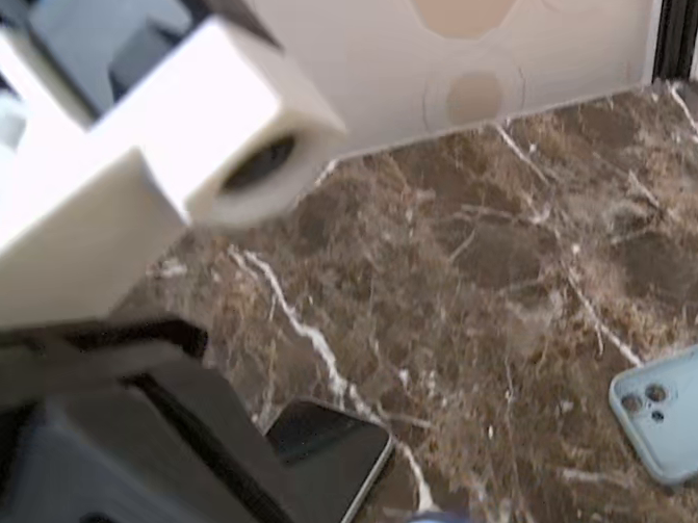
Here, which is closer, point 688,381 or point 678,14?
point 688,381

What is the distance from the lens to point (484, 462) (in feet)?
1.30

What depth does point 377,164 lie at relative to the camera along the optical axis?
0.61 m

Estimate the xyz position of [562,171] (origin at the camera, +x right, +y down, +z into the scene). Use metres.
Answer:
(0.177, -0.072, 0.572)

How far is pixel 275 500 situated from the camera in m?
0.17

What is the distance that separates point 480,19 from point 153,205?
54.0 cm

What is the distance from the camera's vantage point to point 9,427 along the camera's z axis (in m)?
0.15

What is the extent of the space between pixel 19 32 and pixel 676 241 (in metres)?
0.45

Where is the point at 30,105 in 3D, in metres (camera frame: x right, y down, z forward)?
(-0.054, -0.025, 0.158)

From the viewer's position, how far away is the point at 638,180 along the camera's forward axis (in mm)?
548

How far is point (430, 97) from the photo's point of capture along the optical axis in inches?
26.84

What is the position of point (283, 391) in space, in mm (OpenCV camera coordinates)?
(-35, 77, 463)

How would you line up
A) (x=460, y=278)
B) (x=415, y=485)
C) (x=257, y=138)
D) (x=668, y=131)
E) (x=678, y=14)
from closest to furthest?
1. (x=257, y=138)
2. (x=415, y=485)
3. (x=460, y=278)
4. (x=668, y=131)
5. (x=678, y=14)

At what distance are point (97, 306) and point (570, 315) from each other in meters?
0.34

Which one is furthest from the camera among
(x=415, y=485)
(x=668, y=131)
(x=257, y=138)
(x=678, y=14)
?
(x=678, y=14)

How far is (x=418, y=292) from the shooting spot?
19.81 inches

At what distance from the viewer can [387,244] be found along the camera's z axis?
54.3 cm

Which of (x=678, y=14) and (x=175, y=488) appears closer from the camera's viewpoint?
(x=175, y=488)

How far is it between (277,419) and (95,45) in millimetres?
316

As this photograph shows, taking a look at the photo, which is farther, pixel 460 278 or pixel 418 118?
pixel 418 118

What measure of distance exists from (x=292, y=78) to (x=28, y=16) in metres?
0.05

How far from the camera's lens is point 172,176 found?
14.8 cm

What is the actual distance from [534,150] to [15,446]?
0.51 m
